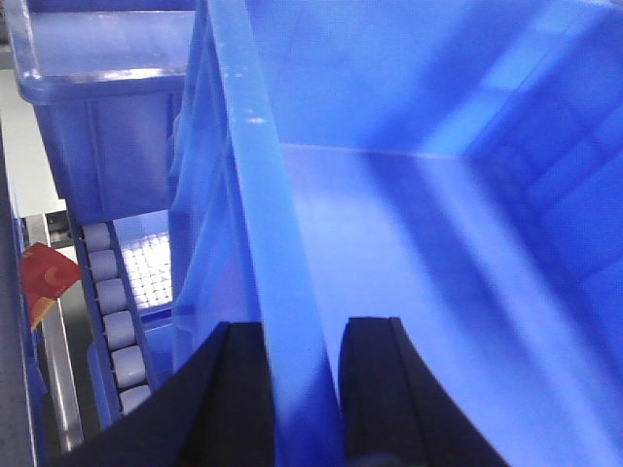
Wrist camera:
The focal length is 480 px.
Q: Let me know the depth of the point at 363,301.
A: 31.0 cm.
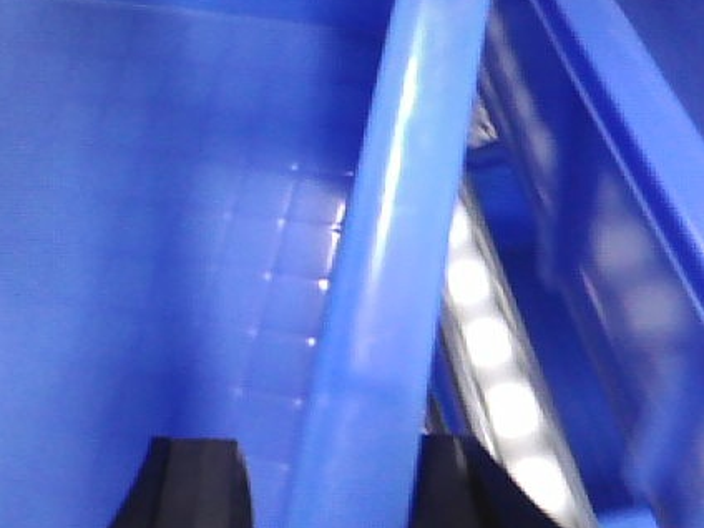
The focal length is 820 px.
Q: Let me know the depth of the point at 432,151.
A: 15.3 cm.
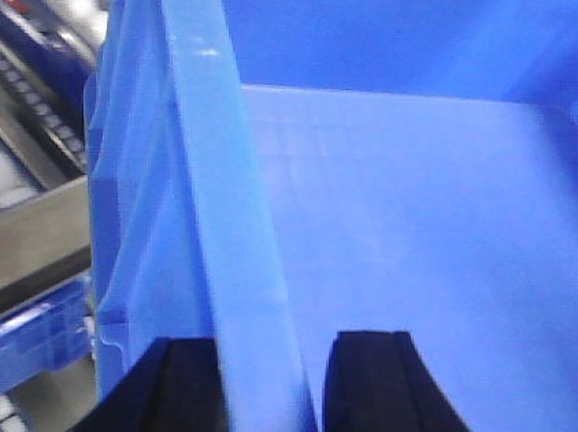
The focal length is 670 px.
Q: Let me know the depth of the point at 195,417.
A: 9.6 cm.
